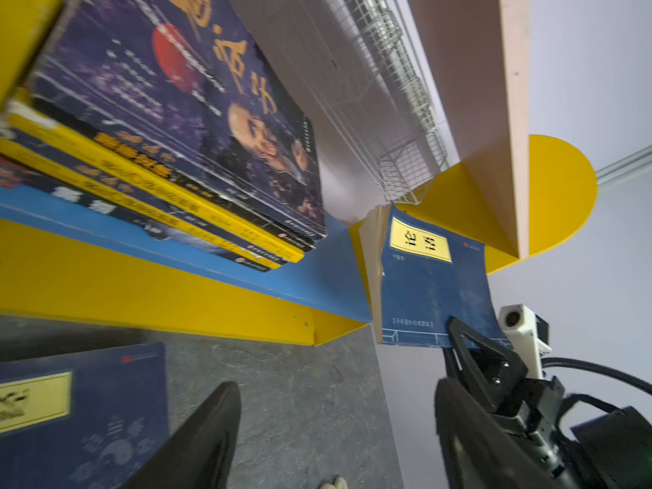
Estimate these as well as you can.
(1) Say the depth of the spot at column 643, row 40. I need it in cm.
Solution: 51.2
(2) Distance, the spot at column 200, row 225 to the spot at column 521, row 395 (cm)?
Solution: 31.9
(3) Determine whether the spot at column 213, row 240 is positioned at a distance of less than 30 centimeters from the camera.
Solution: Yep.
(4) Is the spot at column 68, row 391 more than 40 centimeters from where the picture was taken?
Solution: Nope.
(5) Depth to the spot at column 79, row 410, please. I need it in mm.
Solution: 232
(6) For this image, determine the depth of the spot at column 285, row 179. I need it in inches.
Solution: 9.8
